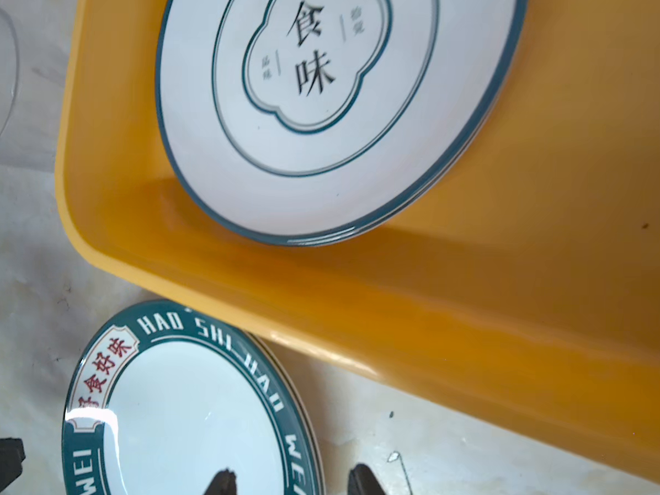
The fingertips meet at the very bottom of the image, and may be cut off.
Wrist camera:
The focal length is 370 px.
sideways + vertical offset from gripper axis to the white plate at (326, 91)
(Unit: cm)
2.1 to the right; 8.0 up
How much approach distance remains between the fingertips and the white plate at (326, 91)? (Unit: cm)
14.9
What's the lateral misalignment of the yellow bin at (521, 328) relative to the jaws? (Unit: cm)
10.8 to the right
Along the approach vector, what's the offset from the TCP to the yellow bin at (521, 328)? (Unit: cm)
7.9
